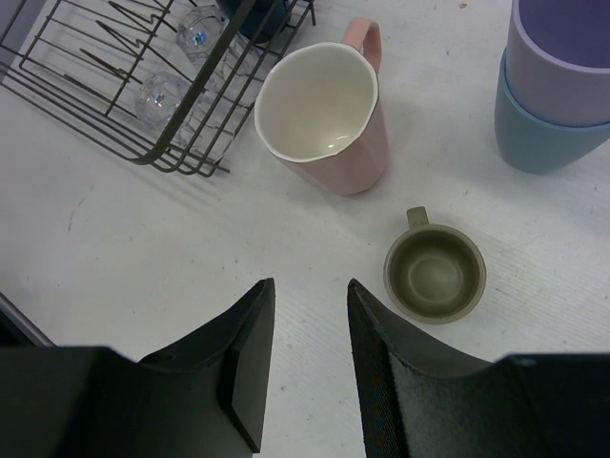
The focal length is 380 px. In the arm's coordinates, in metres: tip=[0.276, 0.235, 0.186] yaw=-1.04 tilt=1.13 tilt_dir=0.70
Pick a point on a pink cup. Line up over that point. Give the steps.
Pink cup: at (318, 116)
Where the gripper would land: (380, 301)
Error right in the image ~ -0.032 m
Error up in the image ~ 0.138 m
Image right, in the arm's axes = (cos(yaw), sin(yaw)) = (cos(-1.04), sin(-1.04)) = (0.506, -0.862)
Image up, in the arm's axes = (-sin(yaw), cos(yaw)) = (0.862, 0.506)
Move = error right * image right + error up * image up = -0.032 * (0.506, -0.862) + 0.138 * (0.862, 0.506) = (0.103, 0.097) m
Goal = tip + move = (0.276, 0.235) + (0.103, 0.097) = (0.379, 0.332) m
Length of the move = sqrt(0.103**2 + 0.097**2) = 0.141 m
Already lined up (within 0.02 m)? 0.141 >= 0.02, so no
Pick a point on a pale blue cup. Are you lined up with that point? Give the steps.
Pale blue cup: at (535, 145)
Where the gripper would land: (380, 301)
Error right in the image ~ 0.110 m
Error up in the image ~ 0.089 m
Image right, in the arm's axes = (cos(yaw), sin(yaw)) = (cos(-1.04), sin(-1.04)) = (0.506, -0.862)
Image up, in the arm's axes = (-sin(yaw), cos(yaw)) = (0.862, 0.506)
Move = error right * image right + error up * image up = 0.110 * (0.506, -0.862) + 0.089 * (0.862, 0.506) = (0.132, -0.050) m
Goal = tip + move = (0.276, 0.235) + (0.132, -0.050) = (0.408, 0.185) m
Length of the move = sqrt(0.132**2 + (-0.050)**2) = 0.141 m
Lined up (within 0.02 m)? 0.141 >= 0.02, so no
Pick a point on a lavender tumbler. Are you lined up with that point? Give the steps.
Lavender tumbler: at (564, 100)
Where the gripper would land: (380, 301)
Error right in the image ~ 0.112 m
Error up in the image ~ 0.085 m
Image right, in the arm's axes = (cos(yaw), sin(yaw)) = (cos(-1.04), sin(-1.04)) = (0.506, -0.862)
Image up, in the arm's axes = (-sin(yaw), cos(yaw)) = (0.862, 0.506)
Move = error right * image right + error up * image up = 0.112 * (0.506, -0.862) + 0.085 * (0.862, 0.506) = (0.130, -0.054) m
Goal = tip + move = (0.276, 0.235) + (0.130, -0.054) = (0.406, 0.181) m
Length of the move = sqrt(0.130**2 + (-0.054)**2) = 0.141 m
Lined up (within 0.02 m)? 0.141 >= 0.02, so no
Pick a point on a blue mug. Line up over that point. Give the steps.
Blue mug: at (276, 23)
Where the gripper would land: (380, 301)
Error right in the image ~ -0.078 m
Error up in the image ~ 0.251 m
Image right, in the arm's axes = (cos(yaw), sin(yaw)) = (cos(-1.04), sin(-1.04)) = (0.506, -0.862)
Image up, in the arm's axes = (-sin(yaw), cos(yaw)) = (0.862, 0.506)
Move = error right * image right + error up * image up = -0.078 * (0.506, -0.862) + 0.251 * (0.862, 0.506) = (0.177, 0.194) m
Goal = tip + move = (0.276, 0.235) + (0.177, 0.194) = (0.453, 0.429) m
Length of the move = sqrt(0.177**2 + 0.194**2) = 0.263 m
Already lined up (within 0.02 m)? 0.263 >= 0.02, so no
